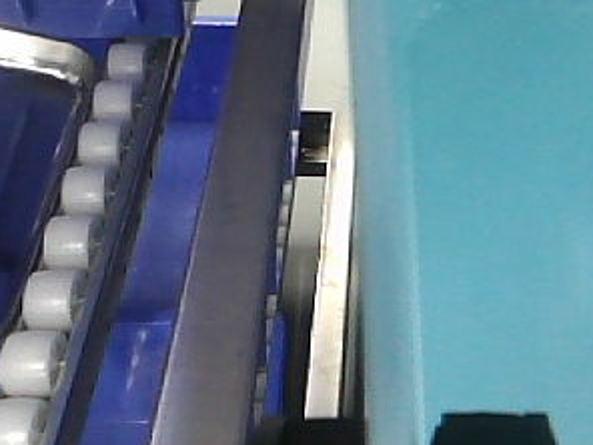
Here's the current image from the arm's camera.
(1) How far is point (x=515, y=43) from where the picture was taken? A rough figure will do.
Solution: 25 centimetres
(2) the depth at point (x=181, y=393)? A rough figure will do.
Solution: 41 centimetres
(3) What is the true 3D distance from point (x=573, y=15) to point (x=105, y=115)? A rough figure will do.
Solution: 37 centimetres
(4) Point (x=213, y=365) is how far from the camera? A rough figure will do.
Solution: 41 centimetres
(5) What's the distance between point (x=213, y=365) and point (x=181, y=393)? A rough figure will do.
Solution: 2 centimetres
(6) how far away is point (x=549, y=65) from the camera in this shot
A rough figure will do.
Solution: 24 centimetres
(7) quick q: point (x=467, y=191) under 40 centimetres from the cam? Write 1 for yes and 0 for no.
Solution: 1
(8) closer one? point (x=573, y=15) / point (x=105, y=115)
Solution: point (x=573, y=15)
